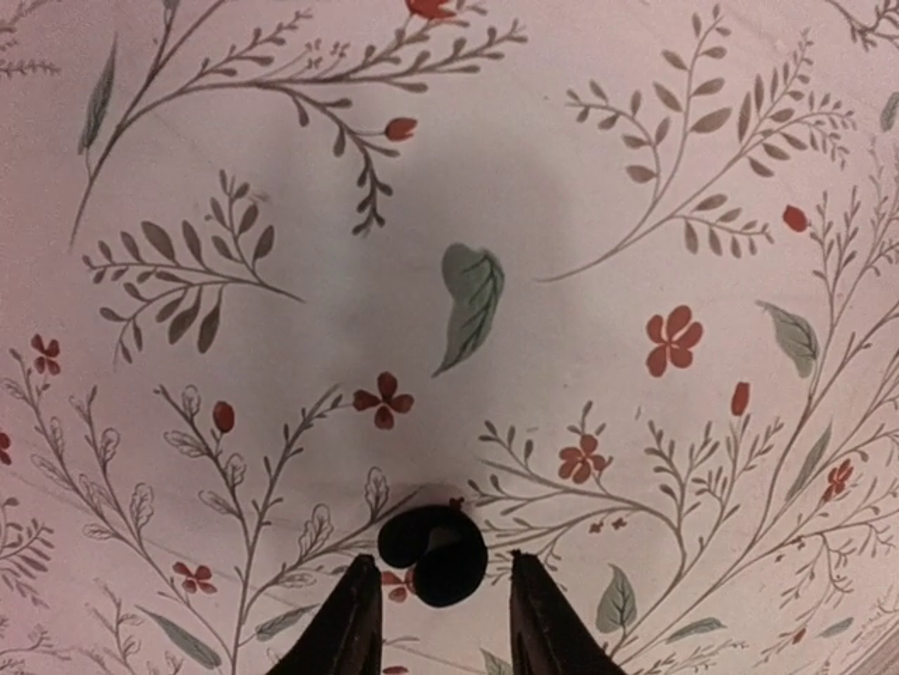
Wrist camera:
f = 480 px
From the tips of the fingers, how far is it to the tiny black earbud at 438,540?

about 1.1 cm

